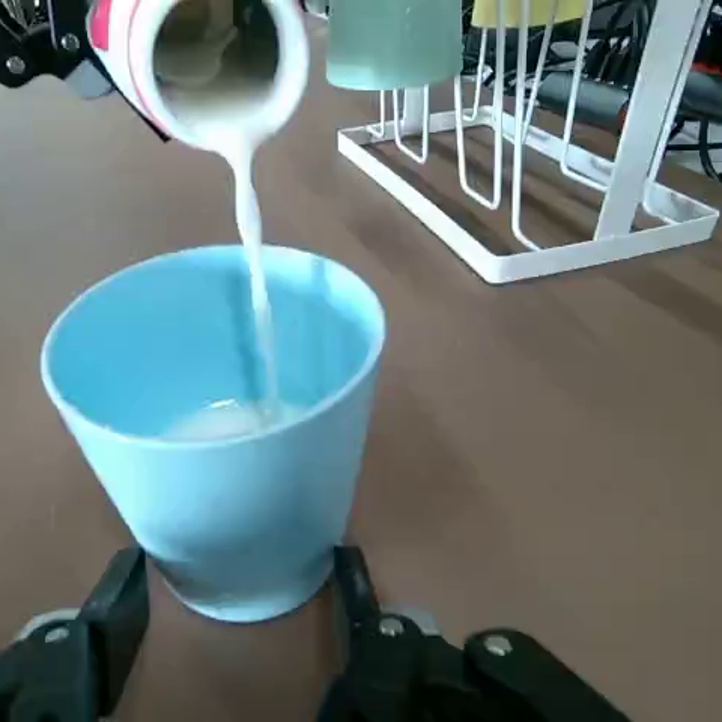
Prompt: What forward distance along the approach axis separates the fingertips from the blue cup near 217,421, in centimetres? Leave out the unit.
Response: 2.2

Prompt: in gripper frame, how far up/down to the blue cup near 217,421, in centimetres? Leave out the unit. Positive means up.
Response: 3.5

